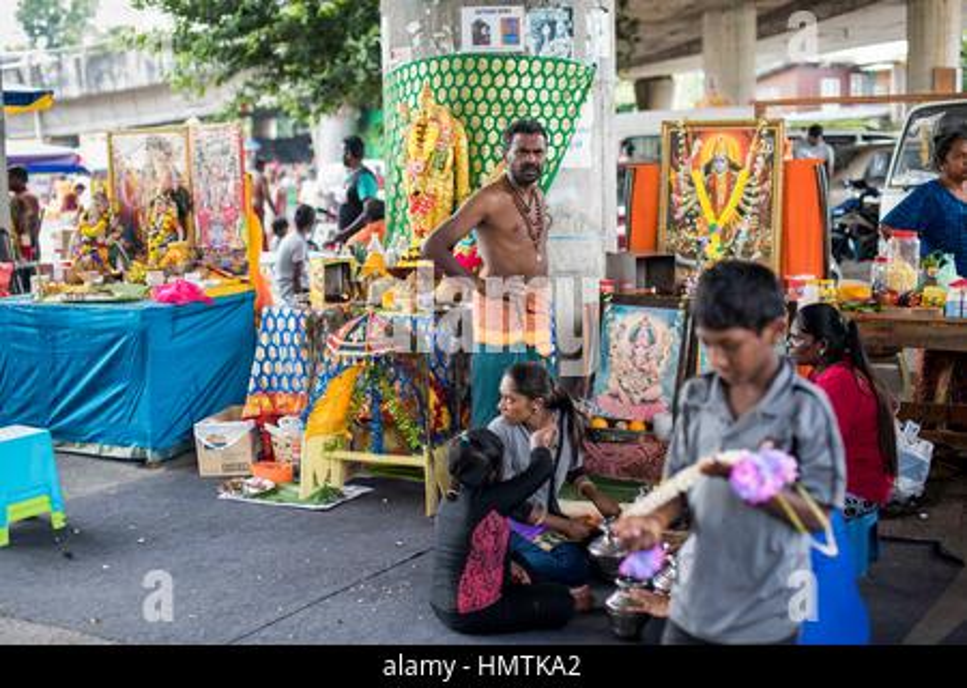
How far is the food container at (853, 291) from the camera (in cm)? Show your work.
Edges: (836, 291), (871, 290)
Real span ≈ 20.0 cm
Span in the image = √((871 − 836)² + (291 − 290)²) = 35 px
Focal length ≈ 1160 px
Distance from the camera = focal length × real span / span in the image = 1160 × 20.0 / 35 = 662.9 cm
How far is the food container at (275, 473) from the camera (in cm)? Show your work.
Edges: (250, 470), (293, 474)
Real span ≈ 25.3 cm
Span in the image = √((293 − 250)² + (474 − 470)²) = 43 px
Distance from the camera = focal length × real span / span in the image = 1160 × 25.3 / 43 = 682.5 cm
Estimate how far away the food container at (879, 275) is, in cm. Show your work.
Edges: (879, 256), (877, 295)
Real span ≈ 21.9 cm
Span in the image = √((879 − 877)² + (295 − 256)²) = 39 px
Distance from the camera = focal length × real span / span in the image = 1160 × 21.9 / 39 = 651.4 cm
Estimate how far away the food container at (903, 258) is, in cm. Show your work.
Edges: (900, 230), (901, 295)
Real span ≈ 35.9 cm
Span in the image = √((901 − 900)² + (295 − 230)²) = 65 px
Distance from the camera = focal length × real span / span in the image = 1160 × 35.9 / 65 = 640.7 cm
